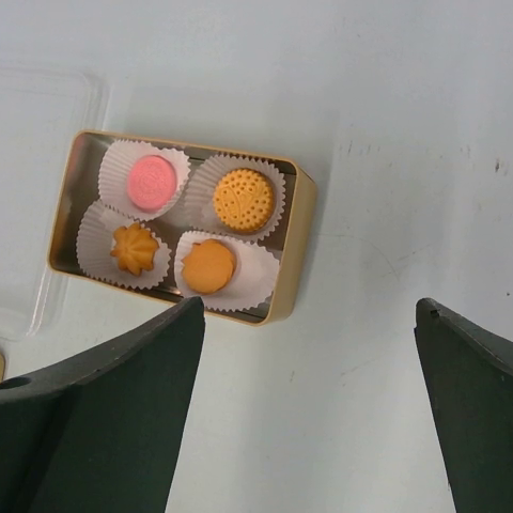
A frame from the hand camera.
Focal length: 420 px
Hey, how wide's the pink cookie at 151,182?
Approx. 4.5 centimeters.
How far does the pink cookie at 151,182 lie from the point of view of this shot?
Approx. 34.4 centimeters.
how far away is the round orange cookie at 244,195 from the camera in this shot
Approx. 31.8 centimeters.
